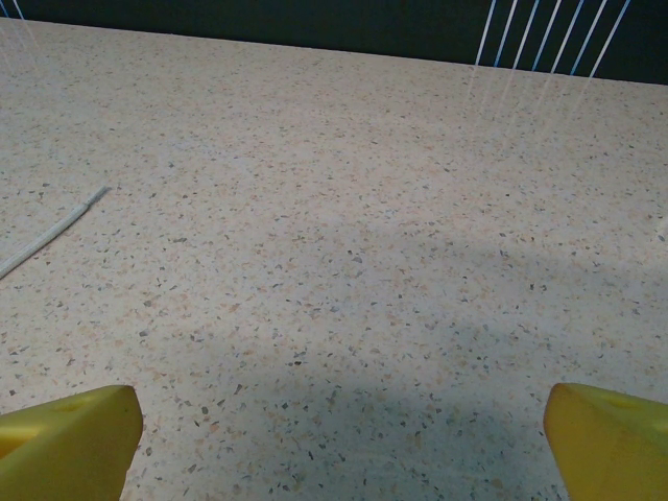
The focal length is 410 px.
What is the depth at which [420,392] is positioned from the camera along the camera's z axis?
0.177m

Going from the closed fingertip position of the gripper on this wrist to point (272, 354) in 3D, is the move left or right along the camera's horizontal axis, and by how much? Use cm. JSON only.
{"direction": "left", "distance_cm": 3.0}

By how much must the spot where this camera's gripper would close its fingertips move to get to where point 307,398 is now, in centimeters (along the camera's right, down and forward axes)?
(-1.3, 2.7, 8.1)

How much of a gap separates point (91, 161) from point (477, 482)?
0.296 m

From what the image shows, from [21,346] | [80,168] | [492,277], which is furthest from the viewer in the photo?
[80,168]

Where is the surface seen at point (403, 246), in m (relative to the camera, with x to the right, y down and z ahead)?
(0.039, -0.005, 0.235)

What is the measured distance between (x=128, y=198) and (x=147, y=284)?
7.4cm

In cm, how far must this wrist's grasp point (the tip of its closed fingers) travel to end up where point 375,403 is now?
8.7

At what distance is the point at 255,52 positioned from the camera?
0.403m

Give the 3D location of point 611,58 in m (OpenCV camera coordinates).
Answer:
(0.259, -0.184, 0.381)

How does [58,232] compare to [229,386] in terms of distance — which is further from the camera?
[58,232]

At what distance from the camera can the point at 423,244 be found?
237 mm

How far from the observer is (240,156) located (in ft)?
0.946

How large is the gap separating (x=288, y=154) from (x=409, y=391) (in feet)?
0.608

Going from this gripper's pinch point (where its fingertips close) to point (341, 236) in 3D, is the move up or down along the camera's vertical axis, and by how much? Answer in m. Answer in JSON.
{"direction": "up", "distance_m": 0.045}

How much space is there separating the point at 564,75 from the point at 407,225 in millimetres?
281

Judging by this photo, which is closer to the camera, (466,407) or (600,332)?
(466,407)

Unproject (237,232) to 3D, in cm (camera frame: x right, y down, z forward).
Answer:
(-5.7, -1.3, 23.8)

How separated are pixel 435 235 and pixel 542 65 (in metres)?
0.271

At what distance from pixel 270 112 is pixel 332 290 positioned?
0.608 feet

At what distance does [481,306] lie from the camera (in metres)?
0.209

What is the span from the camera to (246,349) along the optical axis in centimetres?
18.8

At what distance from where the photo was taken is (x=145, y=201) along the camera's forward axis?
253 millimetres

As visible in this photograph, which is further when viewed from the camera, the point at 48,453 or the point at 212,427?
the point at 212,427

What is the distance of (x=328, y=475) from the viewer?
0.154 metres

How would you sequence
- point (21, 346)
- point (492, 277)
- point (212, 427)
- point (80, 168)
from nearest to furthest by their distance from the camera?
point (212, 427)
point (21, 346)
point (492, 277)
point (80, 168)

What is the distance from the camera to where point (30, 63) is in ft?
1.226
